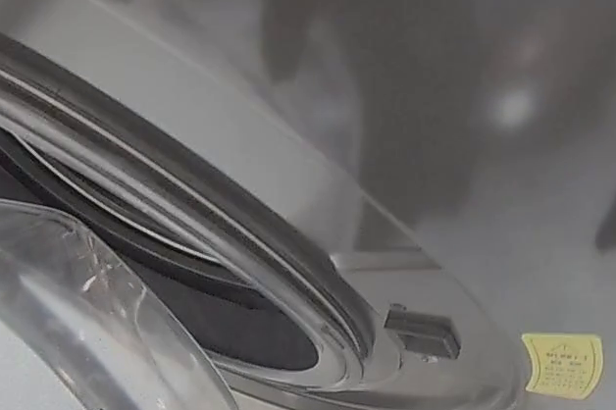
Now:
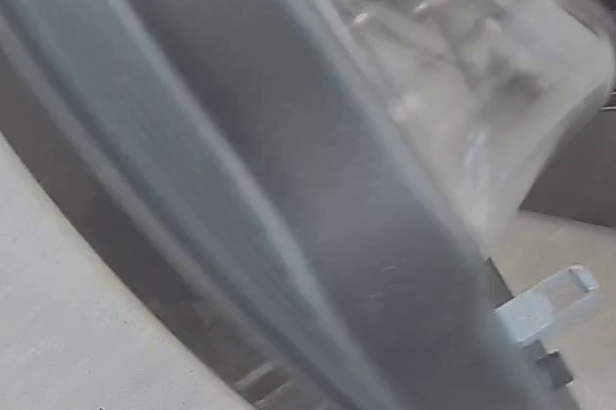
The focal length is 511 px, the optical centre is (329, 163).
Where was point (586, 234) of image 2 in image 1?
out of view
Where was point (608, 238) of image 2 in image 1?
out of view
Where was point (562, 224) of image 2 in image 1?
out of view
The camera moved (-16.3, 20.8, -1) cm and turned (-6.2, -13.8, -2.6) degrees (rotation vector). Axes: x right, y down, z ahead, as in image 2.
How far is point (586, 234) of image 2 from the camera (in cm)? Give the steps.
In image 1: out of view, so can't triangulate
Depth ~ 59.5 cm
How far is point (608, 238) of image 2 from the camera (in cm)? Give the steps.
In image 1: out of view, so can't triangulate
Depth ~ 57.7 cm
